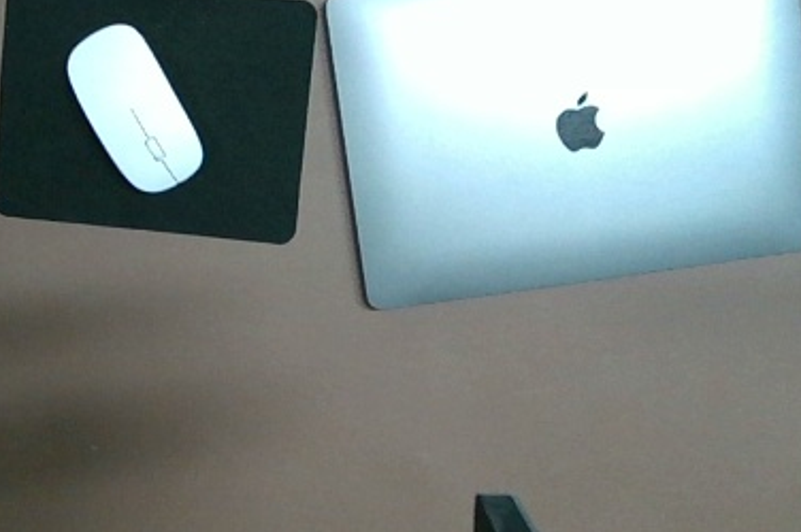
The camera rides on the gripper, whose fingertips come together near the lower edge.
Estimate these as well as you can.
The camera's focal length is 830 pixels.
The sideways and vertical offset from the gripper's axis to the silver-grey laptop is 20 centimetres right and 8 centimetres up.
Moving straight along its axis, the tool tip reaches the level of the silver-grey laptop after 38 centimetres.
